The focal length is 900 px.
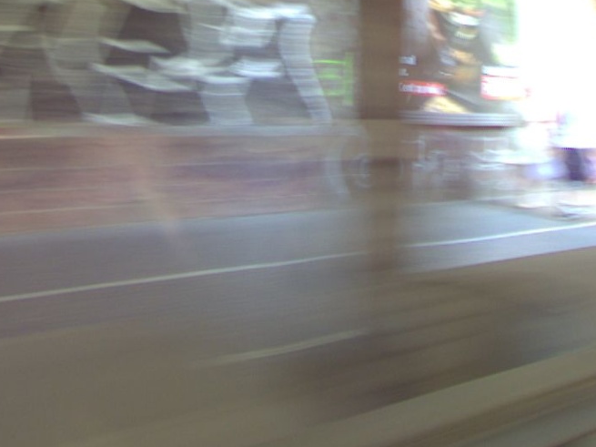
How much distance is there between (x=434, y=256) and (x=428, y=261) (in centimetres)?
33

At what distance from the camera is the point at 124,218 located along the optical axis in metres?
9.54

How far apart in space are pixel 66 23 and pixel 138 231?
2170 millimetres

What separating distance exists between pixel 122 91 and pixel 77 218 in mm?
1419

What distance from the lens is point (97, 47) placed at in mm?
9291

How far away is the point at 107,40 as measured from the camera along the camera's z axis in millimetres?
9380

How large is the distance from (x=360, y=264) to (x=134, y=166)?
304 cm

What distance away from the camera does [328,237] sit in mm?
9199

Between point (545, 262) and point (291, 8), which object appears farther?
point (291, 8)

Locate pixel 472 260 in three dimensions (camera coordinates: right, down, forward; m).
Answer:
(1.54, 0.31, 8.11)

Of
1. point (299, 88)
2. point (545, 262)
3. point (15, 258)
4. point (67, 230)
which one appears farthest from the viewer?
point (299, 88)

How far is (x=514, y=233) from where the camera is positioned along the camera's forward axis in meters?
9.90

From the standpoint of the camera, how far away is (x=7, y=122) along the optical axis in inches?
342

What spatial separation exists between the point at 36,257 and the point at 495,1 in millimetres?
8558

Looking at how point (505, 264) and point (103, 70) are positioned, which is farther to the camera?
point (103, 70)

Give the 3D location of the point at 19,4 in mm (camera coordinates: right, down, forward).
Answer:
(-2747, -2083, 8674)

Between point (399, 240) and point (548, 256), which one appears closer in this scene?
point (548, 256)

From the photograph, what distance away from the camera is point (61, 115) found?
357 inches

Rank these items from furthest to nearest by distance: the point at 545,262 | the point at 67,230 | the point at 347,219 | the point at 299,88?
the point at 299,88, the point at 347,219, the point at 67,230, the point at 545,262

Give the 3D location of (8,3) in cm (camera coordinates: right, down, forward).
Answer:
(-283, -207, 860)

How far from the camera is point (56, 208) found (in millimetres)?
8991

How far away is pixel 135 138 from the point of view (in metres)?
9.50

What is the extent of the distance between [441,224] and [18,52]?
4.99 m
